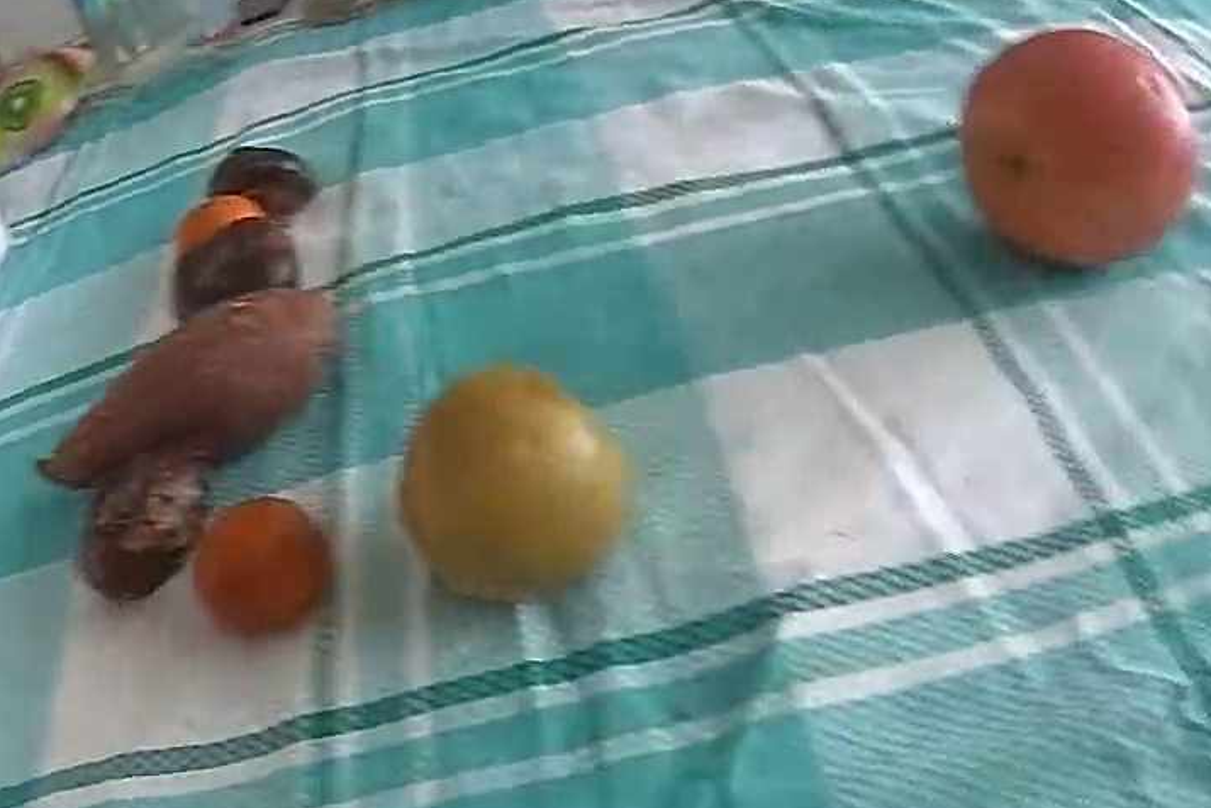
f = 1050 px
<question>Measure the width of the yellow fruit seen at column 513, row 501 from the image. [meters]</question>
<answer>0.046 m</answer>
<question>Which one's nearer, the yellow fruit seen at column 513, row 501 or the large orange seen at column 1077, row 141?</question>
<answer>The yellow fruit is nearer.</answer>
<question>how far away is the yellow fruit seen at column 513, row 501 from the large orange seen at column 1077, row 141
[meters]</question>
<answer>Straight line: 0.174 m.</answer>
